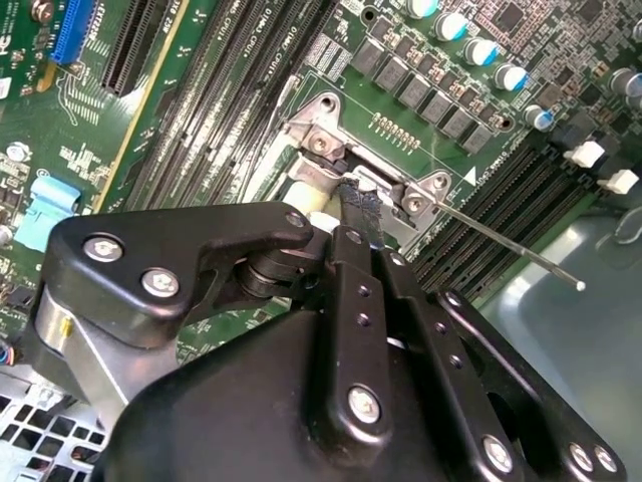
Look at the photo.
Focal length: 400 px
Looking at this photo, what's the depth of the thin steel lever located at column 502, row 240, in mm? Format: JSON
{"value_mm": 124}
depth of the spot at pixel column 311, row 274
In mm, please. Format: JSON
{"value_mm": 116}
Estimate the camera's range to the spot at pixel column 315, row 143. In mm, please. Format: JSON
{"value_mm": 150}
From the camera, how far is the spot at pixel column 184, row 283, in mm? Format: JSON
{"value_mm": 72}
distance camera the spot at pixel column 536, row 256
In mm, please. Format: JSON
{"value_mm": 118}
